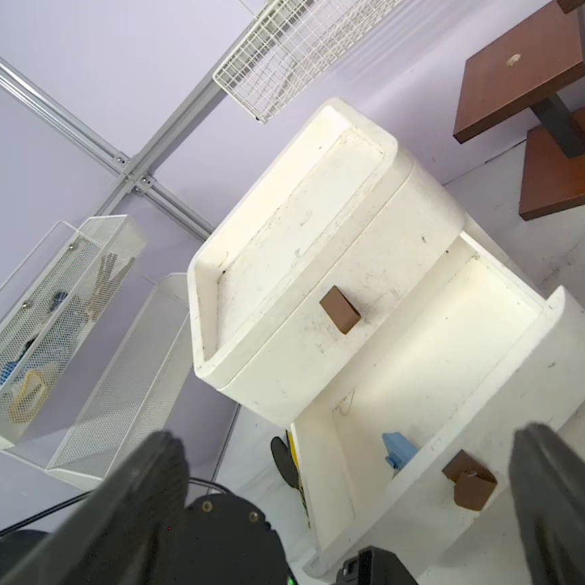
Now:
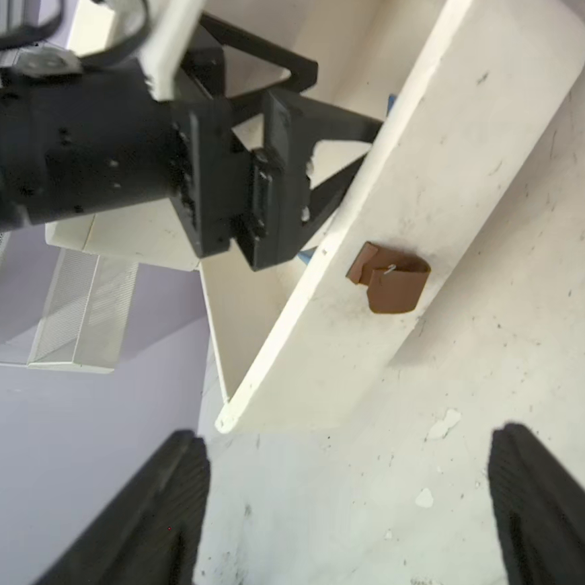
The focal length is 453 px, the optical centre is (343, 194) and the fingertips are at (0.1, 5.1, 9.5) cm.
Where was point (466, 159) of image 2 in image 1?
[533, 410]
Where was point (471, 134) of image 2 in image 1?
[539, 395]
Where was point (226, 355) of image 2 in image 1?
[317, 508]
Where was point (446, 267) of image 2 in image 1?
[506, 483]
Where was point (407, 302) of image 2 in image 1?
[478, 503]
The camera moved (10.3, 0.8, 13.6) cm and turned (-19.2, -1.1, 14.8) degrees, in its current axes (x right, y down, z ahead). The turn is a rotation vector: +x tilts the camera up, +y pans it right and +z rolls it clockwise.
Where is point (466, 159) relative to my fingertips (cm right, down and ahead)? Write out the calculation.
In image 1: (533, 410)
Lens distortion: small
Corrected for the turn = (533, 410) rotated by (19.2, 1.1, -14.8) degrees = (555, 195)
Parallax in x = 555 - 466 = 89 px
Pixels from centre = 555 - 343 = 212 px
Depth = (focal length · move right - pixels from centre · move ahead) / parallax = (453 · 10.3 - 212 · 13.6) / 89 = (4665.9 - 2883.2) / 89 = 1782.7 / 89 = 20.0 cm
Right of the camera ≈ 5.5 cm
Down from the camera ≈ -1.4 cm
Offset = (right, down, depth) - fingertips = (5.5, -1.4, 20.0) - (0.1, 5.1, 9.5) = (5.4, -6.5, 10.5) cm
Would closing now pinch that exact spot? no
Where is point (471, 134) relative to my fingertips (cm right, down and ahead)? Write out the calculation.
In image 1: (539, 395)
Lens distortion: small
Corrected for the turn = (539, 395) rotated by (19.2, 1.1, -14.8) degrees = (559, 181)
Parallax in x = 559 - 471 = 88 px
Pixels from centre = 559 - 343 = 216 px
Depth = (focal length · move right - pixels from centre · move ahead) / parallax = (453 · 10.3 - 216 · 13.6) / 88 = (4665.9 - 2937.6) / 88 = 1728.3 / 88 = 19.6 cm
Right of the camera = (x - centre x) · depth / focal length = (471 - 343) · 19.6 / 453 = 5.5 cm
Down from the camera = (y - centre y) · depth / focal length = (134 - 194) · 19.6 / 453 = -2.6 cm
Offset = (right, down, depth) - fingertips = (5.5, -2.6, 19.6) - (0.1, 5.1, 9.5) = (5.4, -7.7, 10.1) cm
Would closing now pinch that exact spot? no
